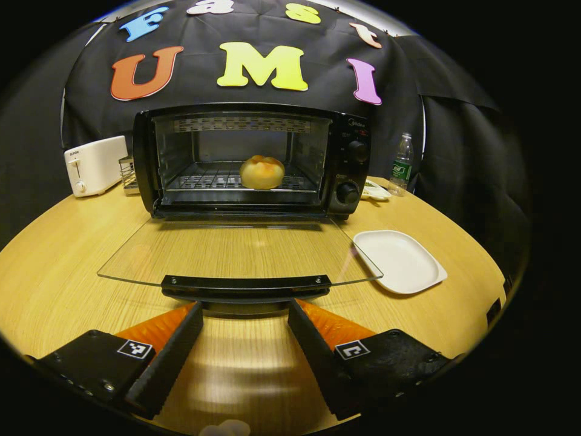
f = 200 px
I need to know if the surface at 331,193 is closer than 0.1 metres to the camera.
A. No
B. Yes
A. No
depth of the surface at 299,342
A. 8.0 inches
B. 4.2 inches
B. 4.2 inches
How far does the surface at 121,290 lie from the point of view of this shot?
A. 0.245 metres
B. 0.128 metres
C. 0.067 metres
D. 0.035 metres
B. 0.128 metres
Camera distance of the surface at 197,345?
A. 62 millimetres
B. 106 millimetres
B. 106 millimetres
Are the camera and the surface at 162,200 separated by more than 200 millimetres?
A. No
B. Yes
B. Yes
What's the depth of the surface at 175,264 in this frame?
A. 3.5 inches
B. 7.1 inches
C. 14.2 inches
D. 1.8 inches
B. 7.1 inches
